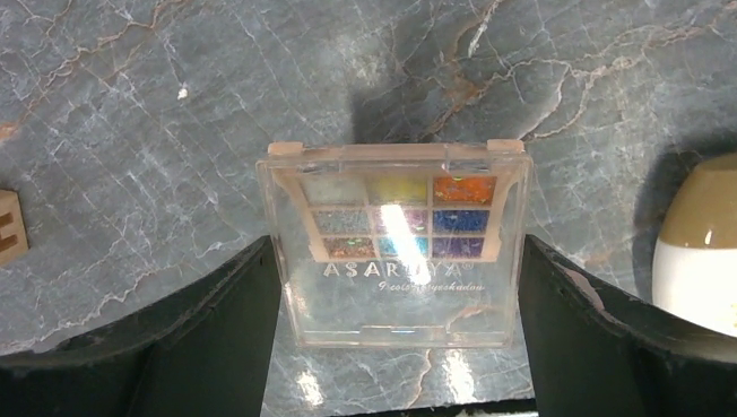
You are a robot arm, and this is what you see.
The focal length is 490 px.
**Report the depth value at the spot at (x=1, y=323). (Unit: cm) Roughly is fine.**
~26 cm

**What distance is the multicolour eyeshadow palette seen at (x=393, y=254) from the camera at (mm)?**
~140 mm

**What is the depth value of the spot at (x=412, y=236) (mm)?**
~137 mm

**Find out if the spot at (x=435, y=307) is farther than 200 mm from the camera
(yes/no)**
No

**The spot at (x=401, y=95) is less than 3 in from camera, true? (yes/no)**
No

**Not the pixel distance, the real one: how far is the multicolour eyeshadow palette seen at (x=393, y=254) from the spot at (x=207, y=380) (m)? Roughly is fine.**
~0.06 m

